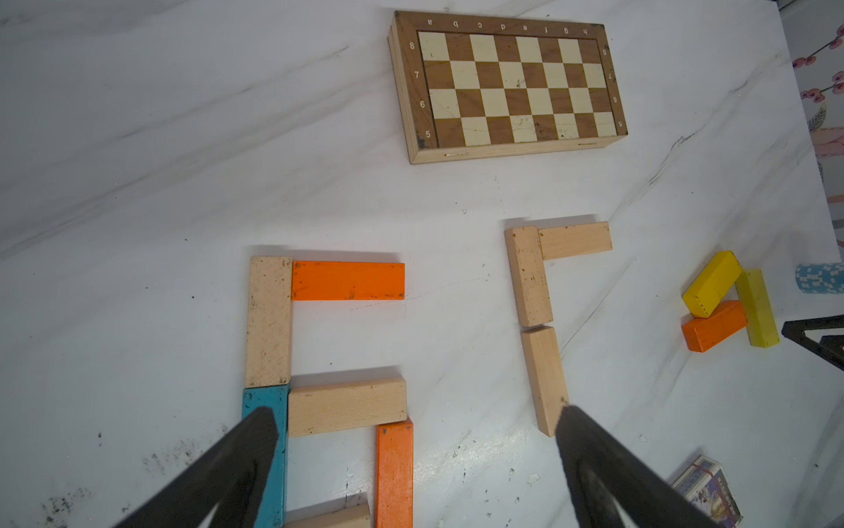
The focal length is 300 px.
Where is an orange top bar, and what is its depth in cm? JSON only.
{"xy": [394, 444], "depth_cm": 23.3}
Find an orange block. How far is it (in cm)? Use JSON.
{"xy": [323, 281], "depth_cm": 23.4}
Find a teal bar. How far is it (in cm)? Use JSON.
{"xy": [265, 397], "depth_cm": 21.3}
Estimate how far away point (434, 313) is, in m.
0.269
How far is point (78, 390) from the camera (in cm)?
19.7
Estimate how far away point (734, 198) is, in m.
0.399
